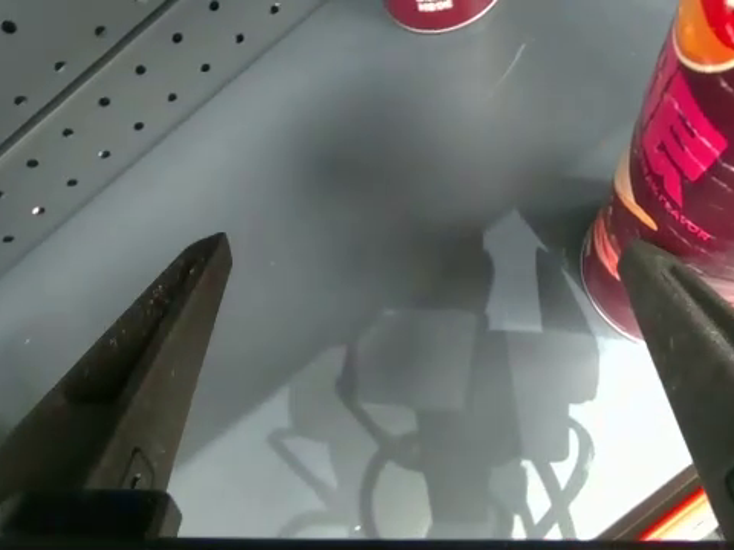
The depth of the surface at <224, 472> exceeds that of the surface at <46, 517> by 16.2 cm.
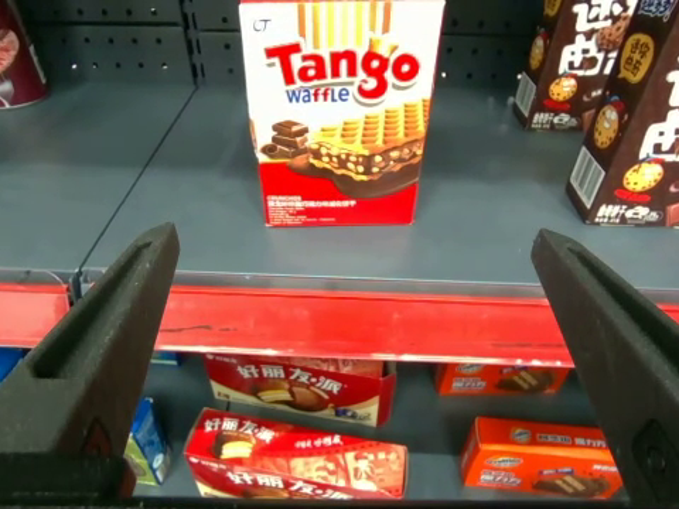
The depth of the surface at <41, 77> exceeds that of the surface at <251, 219> by 13.3 cm.
